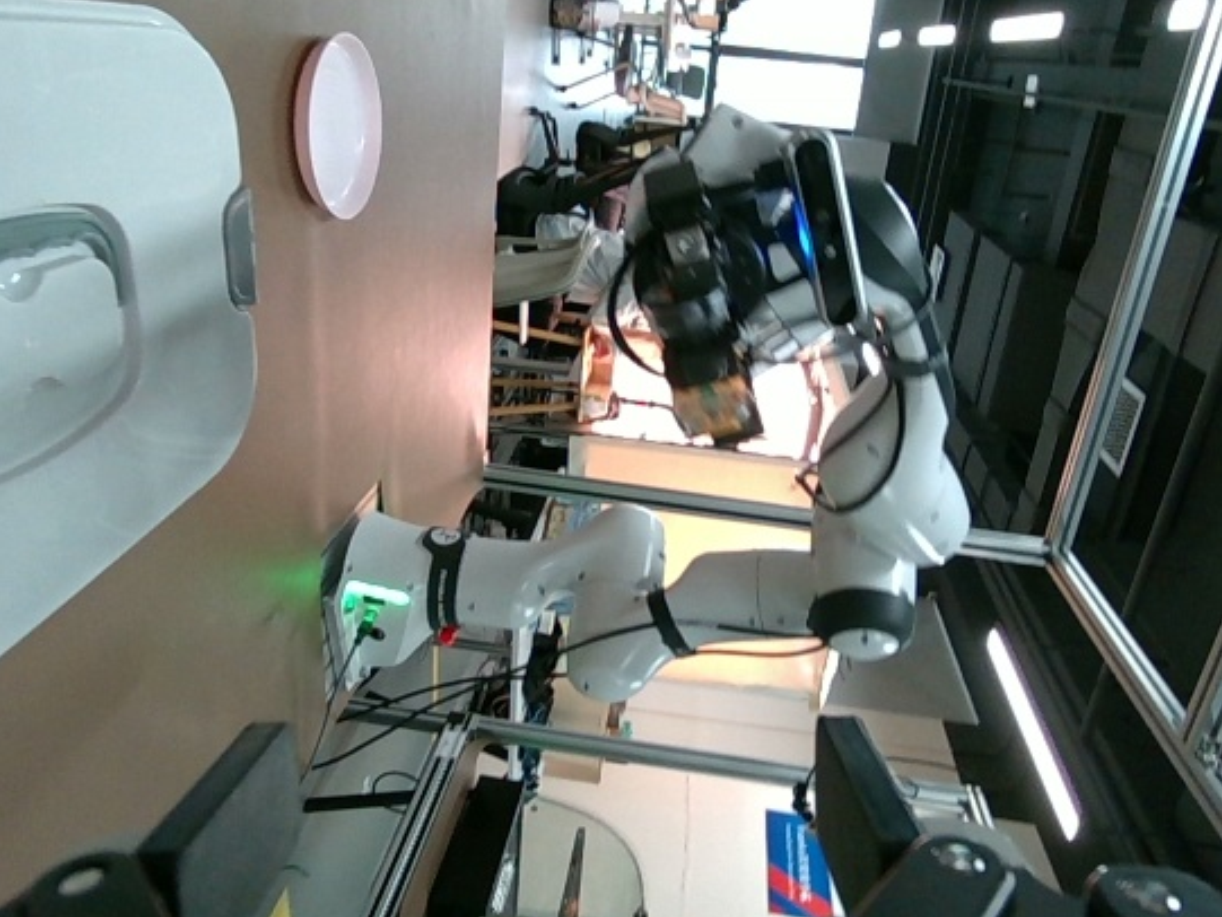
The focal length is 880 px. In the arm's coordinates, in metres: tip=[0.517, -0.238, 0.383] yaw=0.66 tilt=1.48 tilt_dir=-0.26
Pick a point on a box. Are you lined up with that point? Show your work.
Box: at (66, 326)
Spot straight below the gripper: left of the picture
Error right in the picture ≈ 0.144 m
Error up in the picture ≈ -0.098 m
Picture right, in the arm's axes = (cos(yaw), sin(yaw)) = (cos(0.66), sin(0.66)) = (0.790, 0.613)
Picture up, in the arm's axes = (-sin(yaw), cos(yaw)) = (-0.613, 0.790)
Move = error right * picture right + error up * picture up = 0.144 * (0.790, 0.613) + (-0.098) * (-0.613, 0.790) = (0.174, 0.011) m
Goal = tip + move = (0.517, -0.238) + (0.174, 0.011) = (0.691, -0.227) m
Distance to move = sqrt(0.174^2 + 0.011^2) = 0.174 m
Lined up (within 0.02 m)? 0.174 >= 0.02, so no
